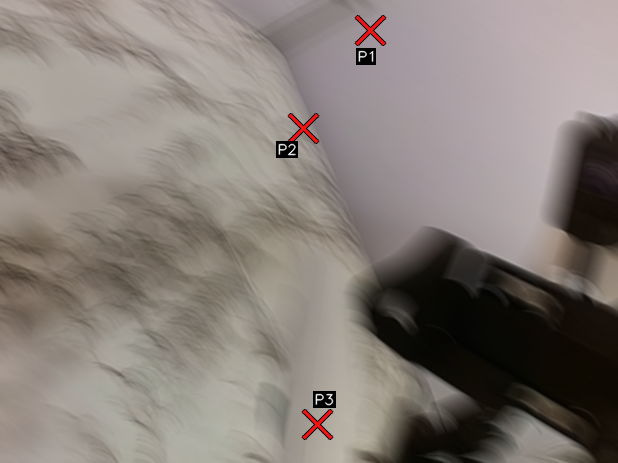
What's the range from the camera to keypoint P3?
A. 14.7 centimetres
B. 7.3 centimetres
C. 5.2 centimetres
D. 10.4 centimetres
B. 7.3 centimetres
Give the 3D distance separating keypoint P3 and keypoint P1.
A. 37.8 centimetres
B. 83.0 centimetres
B. 83.0 centimetres
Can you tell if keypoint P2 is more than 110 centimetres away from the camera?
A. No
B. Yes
A. No
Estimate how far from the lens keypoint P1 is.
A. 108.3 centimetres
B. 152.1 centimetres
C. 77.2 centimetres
C. 77.2 centimetres
